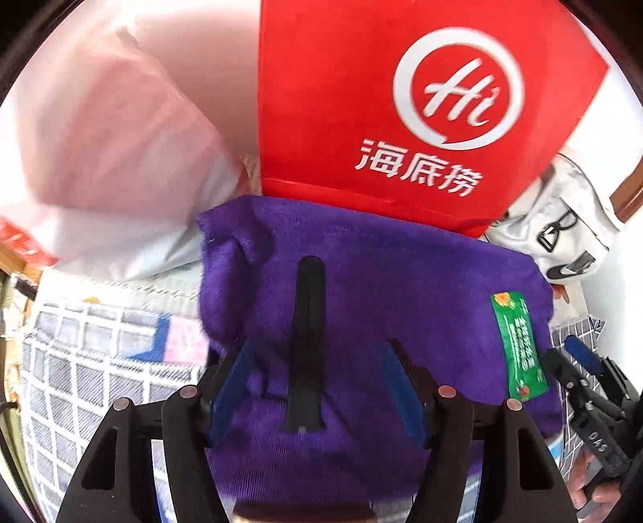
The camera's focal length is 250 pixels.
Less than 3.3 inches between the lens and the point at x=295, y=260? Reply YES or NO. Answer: NO.
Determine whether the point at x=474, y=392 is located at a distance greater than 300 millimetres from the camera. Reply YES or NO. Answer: NO.
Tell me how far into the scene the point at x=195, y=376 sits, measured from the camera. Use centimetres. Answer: 15.2 centimetres.
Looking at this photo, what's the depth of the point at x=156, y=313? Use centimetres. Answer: 16.4 centimetres.
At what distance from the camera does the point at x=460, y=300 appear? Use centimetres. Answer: 20.9 centimetres.
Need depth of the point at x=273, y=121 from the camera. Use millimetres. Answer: 125 millimetres.
